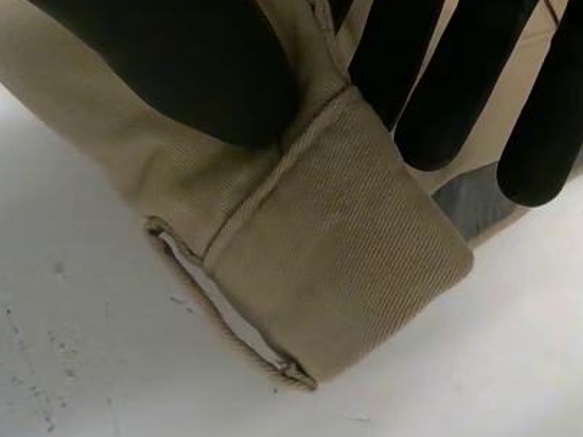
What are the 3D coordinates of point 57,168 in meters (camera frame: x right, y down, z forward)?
(-0.058, -0.013, 0.148)

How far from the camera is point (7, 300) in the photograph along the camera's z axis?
0.142 m

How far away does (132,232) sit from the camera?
0.491 ft

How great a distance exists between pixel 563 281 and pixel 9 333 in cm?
16.8

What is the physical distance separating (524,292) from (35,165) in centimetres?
15.1

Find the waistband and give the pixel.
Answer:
(332, 234)

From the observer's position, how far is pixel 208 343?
0.151 meters

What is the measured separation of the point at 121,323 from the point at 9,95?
6.4 cm

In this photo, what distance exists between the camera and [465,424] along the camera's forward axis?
170mm

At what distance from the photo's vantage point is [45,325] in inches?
5.62

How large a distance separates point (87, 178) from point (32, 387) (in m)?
0.051

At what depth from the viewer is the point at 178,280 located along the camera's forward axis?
144mm

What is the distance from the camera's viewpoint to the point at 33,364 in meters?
0.141

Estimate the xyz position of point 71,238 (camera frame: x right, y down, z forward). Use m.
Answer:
(-0.054, 0.005, 0.146)

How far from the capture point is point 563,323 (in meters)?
0.188
